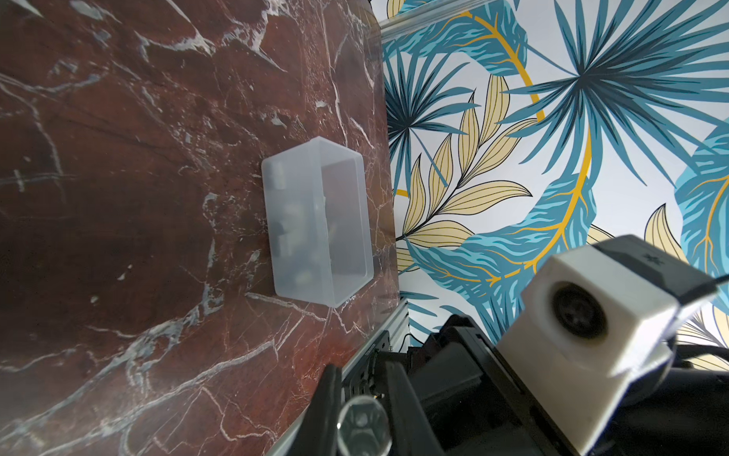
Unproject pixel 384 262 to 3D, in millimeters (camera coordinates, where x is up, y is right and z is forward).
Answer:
(-74, 45, 605)

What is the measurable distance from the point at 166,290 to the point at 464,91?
766mm

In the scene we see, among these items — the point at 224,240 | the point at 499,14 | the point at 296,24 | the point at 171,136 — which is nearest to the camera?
the point at 171,136

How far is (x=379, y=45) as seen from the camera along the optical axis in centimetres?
70.9

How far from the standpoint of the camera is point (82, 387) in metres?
0.132

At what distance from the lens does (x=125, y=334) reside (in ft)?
0.494

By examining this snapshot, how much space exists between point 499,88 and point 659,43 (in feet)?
0.993

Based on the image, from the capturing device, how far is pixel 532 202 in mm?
647

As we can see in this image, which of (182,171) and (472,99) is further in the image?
(472,99)

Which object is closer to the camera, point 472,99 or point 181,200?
point 181,200

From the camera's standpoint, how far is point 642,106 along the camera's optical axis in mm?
568

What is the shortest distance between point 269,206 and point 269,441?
8.20 inches

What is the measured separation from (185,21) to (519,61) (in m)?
0.734

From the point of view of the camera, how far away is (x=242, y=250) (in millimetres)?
233

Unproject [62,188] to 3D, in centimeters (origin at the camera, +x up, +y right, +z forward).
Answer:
(1.9, -15.3, 13.0)

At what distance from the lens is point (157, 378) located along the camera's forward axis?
6.48 inches

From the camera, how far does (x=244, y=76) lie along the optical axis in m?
0.248
